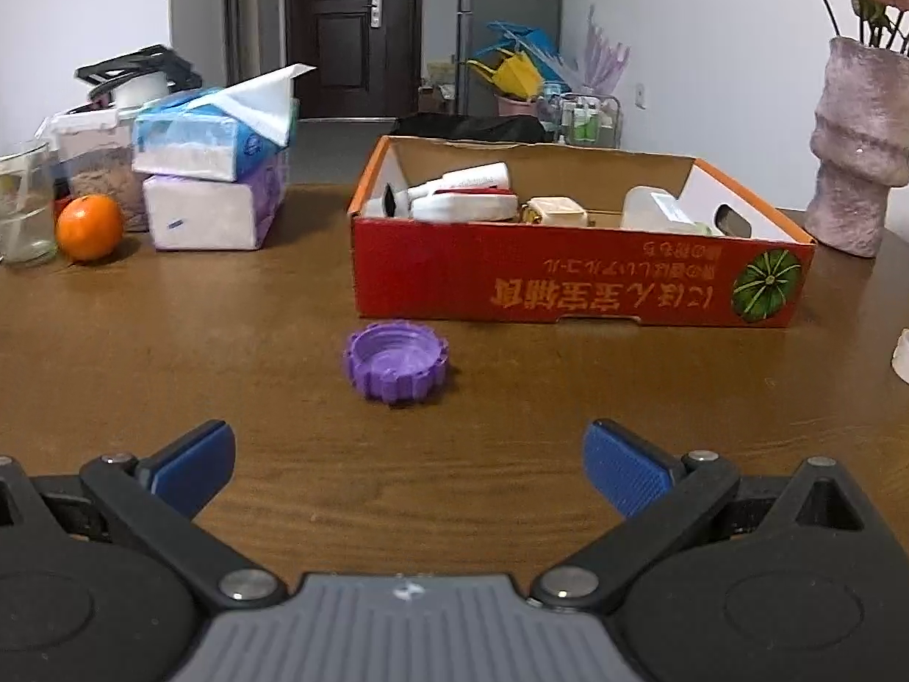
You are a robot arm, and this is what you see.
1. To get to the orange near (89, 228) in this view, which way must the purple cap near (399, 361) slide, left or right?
left
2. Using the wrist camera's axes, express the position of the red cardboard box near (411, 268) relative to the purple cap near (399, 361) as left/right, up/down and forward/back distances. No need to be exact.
7 millimetres to the right, 52 millimetres up, 36 millimetres forward
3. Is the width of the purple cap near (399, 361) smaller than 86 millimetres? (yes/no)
yes
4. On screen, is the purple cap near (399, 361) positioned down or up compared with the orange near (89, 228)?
down
